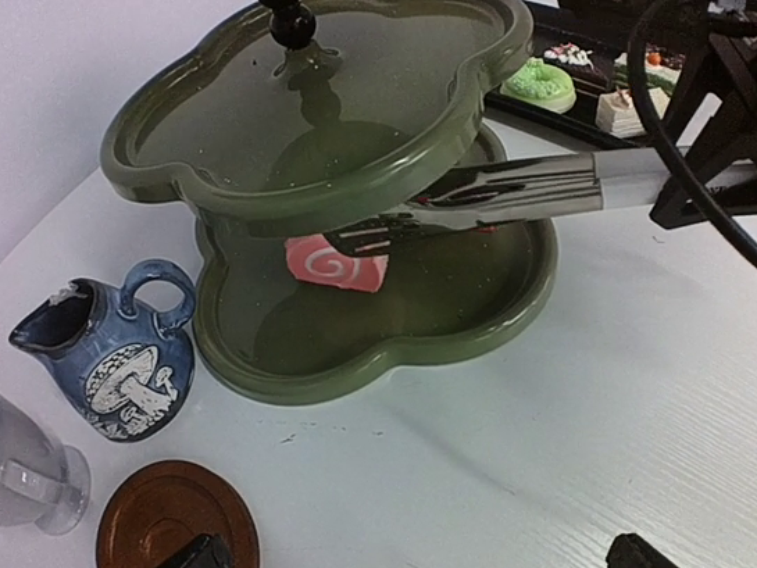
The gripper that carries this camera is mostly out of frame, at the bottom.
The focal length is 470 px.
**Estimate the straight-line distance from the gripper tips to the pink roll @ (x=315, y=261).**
8.1 inches

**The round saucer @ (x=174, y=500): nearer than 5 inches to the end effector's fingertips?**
no

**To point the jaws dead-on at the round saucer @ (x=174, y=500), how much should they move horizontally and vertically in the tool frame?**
left: 5.6 inches, then down: 4.2 inches

